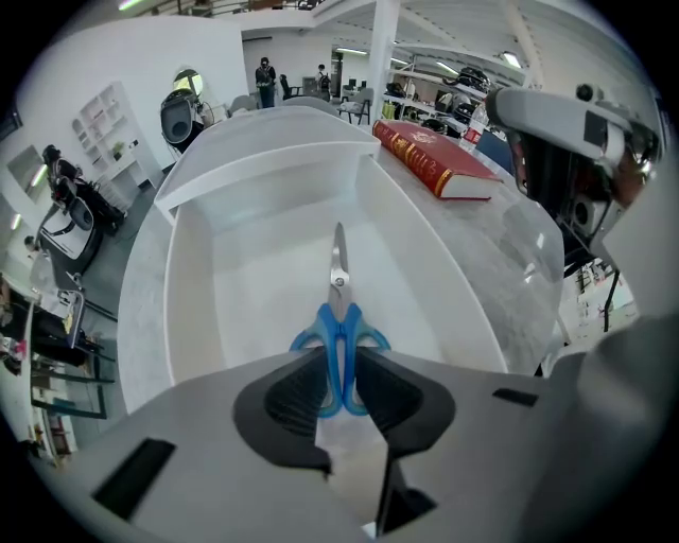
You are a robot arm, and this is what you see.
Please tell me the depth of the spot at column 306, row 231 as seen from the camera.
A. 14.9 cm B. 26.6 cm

A.

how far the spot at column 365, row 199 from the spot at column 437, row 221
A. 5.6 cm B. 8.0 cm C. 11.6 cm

C.

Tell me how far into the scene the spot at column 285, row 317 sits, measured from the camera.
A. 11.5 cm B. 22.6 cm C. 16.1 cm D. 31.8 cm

A.

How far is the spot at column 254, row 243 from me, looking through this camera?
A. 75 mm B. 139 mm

B.

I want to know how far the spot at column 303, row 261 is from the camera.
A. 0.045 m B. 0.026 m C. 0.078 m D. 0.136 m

D.

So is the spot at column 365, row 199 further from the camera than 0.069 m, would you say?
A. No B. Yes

B.

